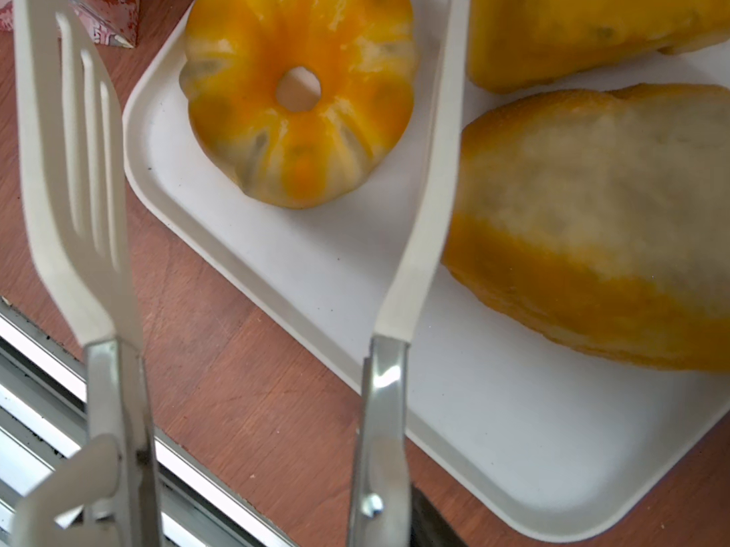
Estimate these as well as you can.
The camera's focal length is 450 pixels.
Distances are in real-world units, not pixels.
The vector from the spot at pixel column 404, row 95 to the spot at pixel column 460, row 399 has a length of 12.8 centimeters.
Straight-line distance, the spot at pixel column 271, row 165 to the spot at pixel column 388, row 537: 11.1 centimeters.
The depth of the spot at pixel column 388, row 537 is 6.9 centimeters.
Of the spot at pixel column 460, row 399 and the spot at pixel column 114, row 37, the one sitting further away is the spot at pixel column 460, row 399.
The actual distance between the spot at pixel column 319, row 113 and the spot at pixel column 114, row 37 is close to 9.6 centimeters.
